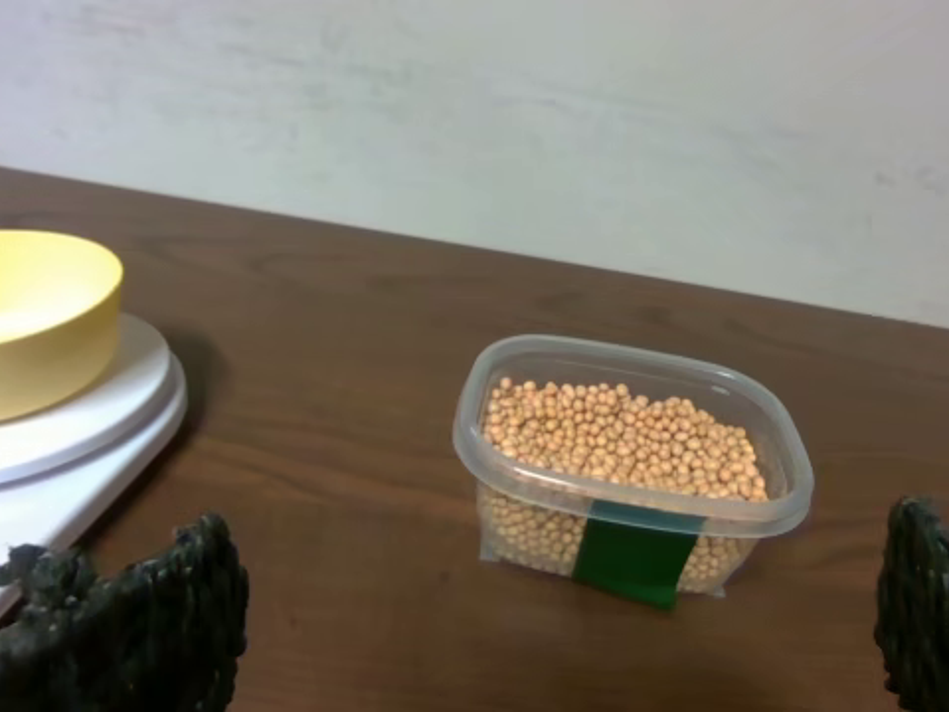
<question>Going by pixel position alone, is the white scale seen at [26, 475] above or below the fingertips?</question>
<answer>The white scale seen at [26, 475] appears above the fingertips in the picture.</answer>
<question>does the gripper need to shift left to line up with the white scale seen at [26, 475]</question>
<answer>Yep</answer>
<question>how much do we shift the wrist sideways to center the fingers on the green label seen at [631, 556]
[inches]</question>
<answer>Should be 1.4 inches right.</answer>
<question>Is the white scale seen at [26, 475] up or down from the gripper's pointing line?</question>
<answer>In the gripper's frame, the vertical direction toward the white scale seen at [26, 475] is down.</answer>
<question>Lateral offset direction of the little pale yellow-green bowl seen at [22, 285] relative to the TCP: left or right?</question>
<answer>left</answer>
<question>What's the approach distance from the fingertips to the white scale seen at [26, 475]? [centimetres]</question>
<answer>It's 15.1 centimetres.</answer>
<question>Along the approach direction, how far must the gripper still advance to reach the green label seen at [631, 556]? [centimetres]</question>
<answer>14.5 centimetres in the pointing direction.</answer>
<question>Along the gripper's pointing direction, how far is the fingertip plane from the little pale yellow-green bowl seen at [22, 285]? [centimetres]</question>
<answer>The little pale yellow-green bowl seen at [22, 285] is 23.5 centimetres ahead.</answer>
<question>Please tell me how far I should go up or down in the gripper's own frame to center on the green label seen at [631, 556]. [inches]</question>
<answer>The up/down offset of the green label seen at [631, 556] from the tool axis, in the end effector's frame, is 4.9 inches down.</answer>
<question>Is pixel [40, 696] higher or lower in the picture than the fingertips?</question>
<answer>Pixel [40, 696] is lower in the picture.</answer>
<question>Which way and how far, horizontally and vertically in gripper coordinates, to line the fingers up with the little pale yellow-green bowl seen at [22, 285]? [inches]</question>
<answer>The in-plane displacement from the gripper axis to the little pale yellow-green bowl seen at [22, 285] amounts to 10.6 inches left and 1.3 inches down.</answer>
